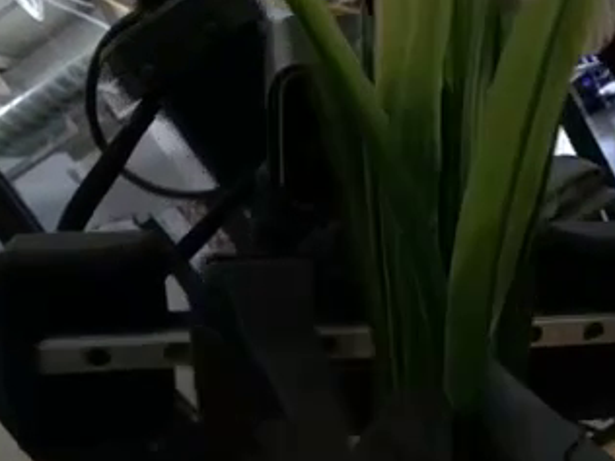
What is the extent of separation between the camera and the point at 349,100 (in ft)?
0.351

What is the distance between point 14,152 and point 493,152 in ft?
18.660

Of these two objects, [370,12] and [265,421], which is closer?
[370,12]

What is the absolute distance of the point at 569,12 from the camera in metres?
0.089

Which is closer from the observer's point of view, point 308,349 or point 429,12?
point 429,12

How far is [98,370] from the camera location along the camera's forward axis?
0.180 m

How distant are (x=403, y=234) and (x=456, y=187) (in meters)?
0.012

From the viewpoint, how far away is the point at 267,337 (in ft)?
0.500

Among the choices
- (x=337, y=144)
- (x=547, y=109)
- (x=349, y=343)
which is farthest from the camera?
(x=349, y=343)

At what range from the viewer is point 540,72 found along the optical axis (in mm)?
91

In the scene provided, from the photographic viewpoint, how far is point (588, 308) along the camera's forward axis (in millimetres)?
177

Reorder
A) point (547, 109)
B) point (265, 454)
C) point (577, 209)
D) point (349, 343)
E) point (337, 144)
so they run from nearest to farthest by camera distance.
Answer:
point (547, 109) < point (337, 144) < point (265, 454) < point (349, 343) < point (577, 209)

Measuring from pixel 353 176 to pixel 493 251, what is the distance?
1.14 inches

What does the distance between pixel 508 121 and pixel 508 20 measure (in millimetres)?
15

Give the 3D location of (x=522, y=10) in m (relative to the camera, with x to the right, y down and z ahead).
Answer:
(0.032, -0.032, 0.091)

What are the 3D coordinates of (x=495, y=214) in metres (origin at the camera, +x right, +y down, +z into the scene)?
(0.029, -0.002, 0.095)

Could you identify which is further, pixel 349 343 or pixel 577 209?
pixel 577 209

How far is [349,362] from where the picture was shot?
169 mm

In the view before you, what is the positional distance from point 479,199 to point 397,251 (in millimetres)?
19

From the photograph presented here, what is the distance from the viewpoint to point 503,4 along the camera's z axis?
0.309 feet

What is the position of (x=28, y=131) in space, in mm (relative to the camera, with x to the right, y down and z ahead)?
(-2075, -735, 5157)

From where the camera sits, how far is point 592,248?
17.1 centimetres

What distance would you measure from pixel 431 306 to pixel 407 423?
0.117 feet
